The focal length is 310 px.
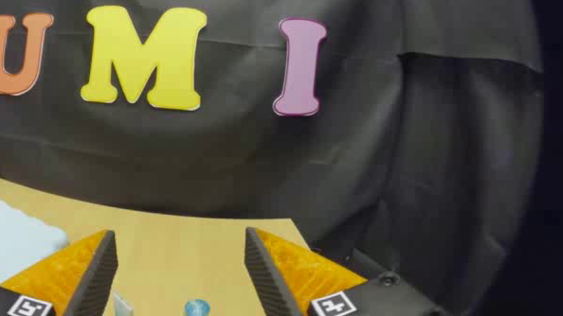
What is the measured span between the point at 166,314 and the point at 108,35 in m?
0.819

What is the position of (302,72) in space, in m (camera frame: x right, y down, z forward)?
(0.070, -0.274, 0.832)

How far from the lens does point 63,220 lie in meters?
0.658

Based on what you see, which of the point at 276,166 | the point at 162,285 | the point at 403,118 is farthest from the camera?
the point at 403,118

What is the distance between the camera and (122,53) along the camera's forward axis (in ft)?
2.225

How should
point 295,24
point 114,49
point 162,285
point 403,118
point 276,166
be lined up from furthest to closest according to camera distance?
point 403,118 → point 276,166 → point 295,24 → point 114,49 → point 162,285

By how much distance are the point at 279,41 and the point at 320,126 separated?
0.321 m

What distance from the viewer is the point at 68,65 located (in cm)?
65.8

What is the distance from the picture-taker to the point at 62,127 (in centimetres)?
71.1

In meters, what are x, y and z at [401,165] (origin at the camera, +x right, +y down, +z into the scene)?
(0.468, 0.052, 1.082)

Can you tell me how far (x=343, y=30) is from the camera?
85.5 centimetres

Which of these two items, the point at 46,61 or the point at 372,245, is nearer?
the point at 46,61

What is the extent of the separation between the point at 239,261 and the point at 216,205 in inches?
10.17

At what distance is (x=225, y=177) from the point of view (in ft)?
2.907

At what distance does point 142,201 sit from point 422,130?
0.989 m

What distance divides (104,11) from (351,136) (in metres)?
0.897

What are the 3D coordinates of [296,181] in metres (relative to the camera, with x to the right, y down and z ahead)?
(0.050, 0.086, 0.965)

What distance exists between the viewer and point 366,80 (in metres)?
0.948

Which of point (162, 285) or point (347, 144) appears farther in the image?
point (347, 144)

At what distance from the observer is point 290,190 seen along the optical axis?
97.0cm

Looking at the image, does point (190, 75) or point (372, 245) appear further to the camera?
point (372, 245)

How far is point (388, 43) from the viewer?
0.941m

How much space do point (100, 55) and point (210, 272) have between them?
725 mm
